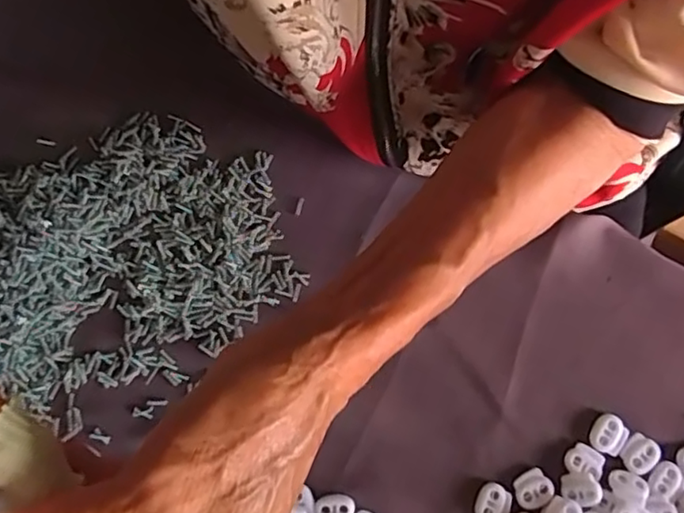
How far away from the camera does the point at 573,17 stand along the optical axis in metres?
0.232

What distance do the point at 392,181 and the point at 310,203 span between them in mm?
55

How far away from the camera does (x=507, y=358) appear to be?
381mm

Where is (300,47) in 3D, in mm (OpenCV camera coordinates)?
(-21, -104, 305)

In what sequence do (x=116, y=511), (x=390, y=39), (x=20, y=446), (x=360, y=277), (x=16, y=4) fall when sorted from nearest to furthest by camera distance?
(x=116, y=511), (x=20, y=446), (x=360, y=277), (x=390, y=39), (x=16, y=4)

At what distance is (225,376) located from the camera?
0.689 feet

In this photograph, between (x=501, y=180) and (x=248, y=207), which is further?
(x=248, y=207)

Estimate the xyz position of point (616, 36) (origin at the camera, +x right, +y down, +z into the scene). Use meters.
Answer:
(0.112, -0.089, 0.242)

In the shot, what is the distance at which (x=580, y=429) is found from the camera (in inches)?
14.55

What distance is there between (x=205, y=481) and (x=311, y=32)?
0.697ft

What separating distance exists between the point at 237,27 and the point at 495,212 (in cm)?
17.7

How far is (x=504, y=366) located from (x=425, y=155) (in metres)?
0.137

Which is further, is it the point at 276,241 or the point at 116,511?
the point at 276,241

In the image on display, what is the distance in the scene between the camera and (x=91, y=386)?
388 millimetres

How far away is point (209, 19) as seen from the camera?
375mm

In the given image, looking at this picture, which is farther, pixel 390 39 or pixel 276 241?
pixel 276 241

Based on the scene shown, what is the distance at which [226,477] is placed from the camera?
19.4 cm

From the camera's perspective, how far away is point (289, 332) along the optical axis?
227mm

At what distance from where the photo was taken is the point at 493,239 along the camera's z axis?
0.261 metres

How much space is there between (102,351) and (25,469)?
0.190 meters

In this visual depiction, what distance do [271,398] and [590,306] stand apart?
0.256 m

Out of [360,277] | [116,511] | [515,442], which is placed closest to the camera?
[116,511]

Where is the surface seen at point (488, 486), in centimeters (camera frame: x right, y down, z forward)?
(8.5, 13.3, 36.6)
